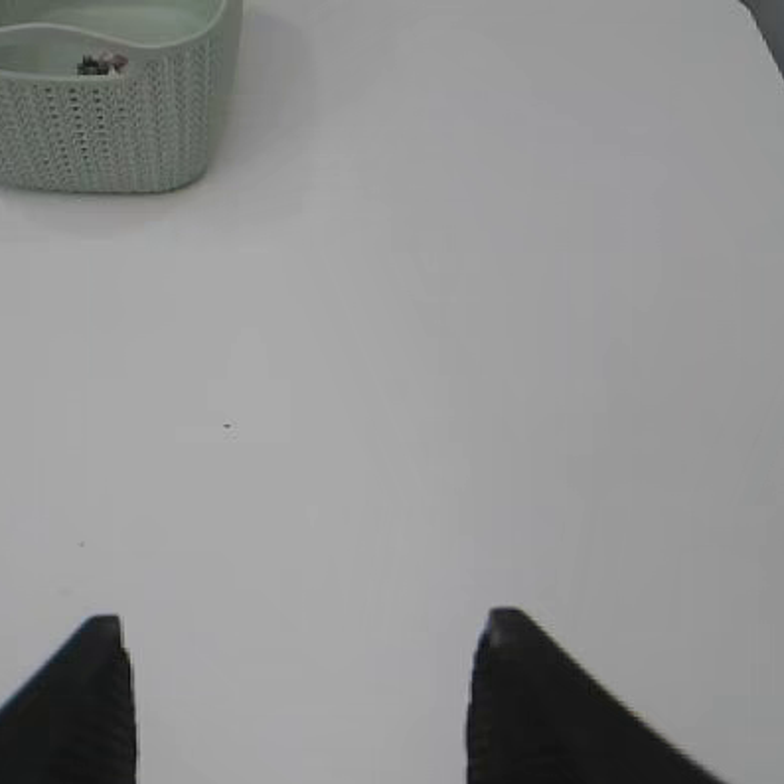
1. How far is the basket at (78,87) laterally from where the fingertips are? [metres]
0.092 m to the left to line up with the basket.
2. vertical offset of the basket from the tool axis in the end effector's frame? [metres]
Moving 0.034 m up aligns it.
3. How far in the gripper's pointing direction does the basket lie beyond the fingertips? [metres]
Around 0.369 m to go.
